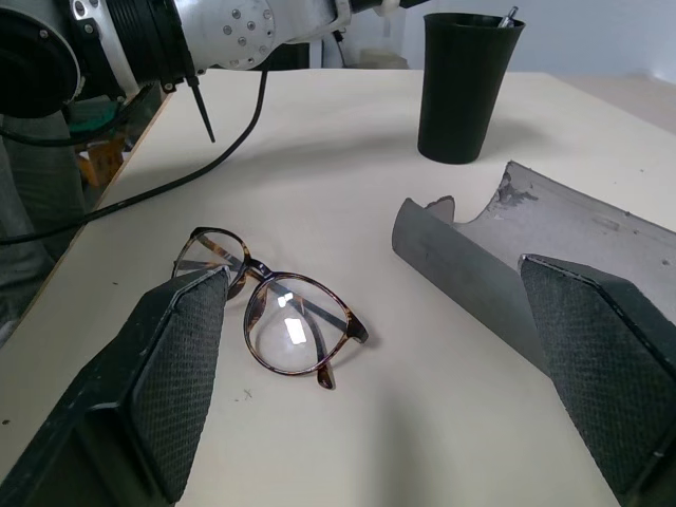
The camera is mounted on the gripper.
which one is more distant the surface at (296, 181) or the surface at (363, 438)
Tell me briefly.
Answer: The surface at (296, 181) is the more distant one.
Quick one: depth of the surface at (435, 93)? A rough figure will do. Tell me briefly.
Answer: The surface at (435, 93) sits about 36cm away.
Which one's nearer, the surface at (250, 374) or the surface at (667, 345)? Tell me briefly.
Answer: The surface at (667, 345) is closer.
Which one is deeper in the image, the surface at (343, 180) or the surface at (171, 318)? Tell me briefly.
Answer: The surface at (343, 180) is deeper.
What distance separates the surface at (171, 318) from the surface at (363, 438)? A rough figure will do. Tell me briefly.
Answer: About 12cm.
